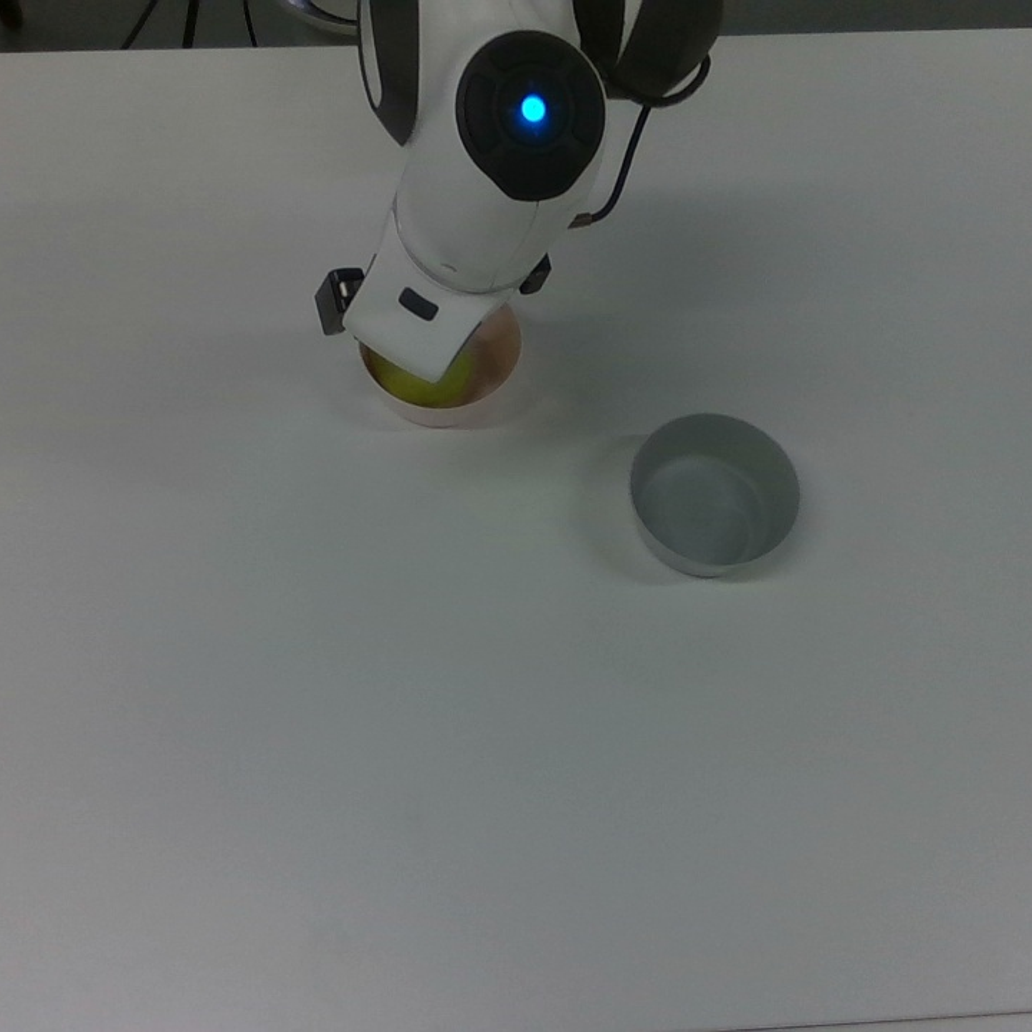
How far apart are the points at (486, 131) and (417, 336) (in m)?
0.158
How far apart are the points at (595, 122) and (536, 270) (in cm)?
24.3
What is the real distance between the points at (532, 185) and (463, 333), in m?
0.141
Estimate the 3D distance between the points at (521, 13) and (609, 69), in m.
0.078
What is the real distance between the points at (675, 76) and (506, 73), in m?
0.127
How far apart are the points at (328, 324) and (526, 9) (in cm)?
29.0
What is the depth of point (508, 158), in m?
0.559
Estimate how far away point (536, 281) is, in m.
0.842
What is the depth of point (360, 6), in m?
0.652
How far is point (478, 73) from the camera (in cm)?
55.5
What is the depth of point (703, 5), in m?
0.624
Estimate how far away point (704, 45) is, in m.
0.644
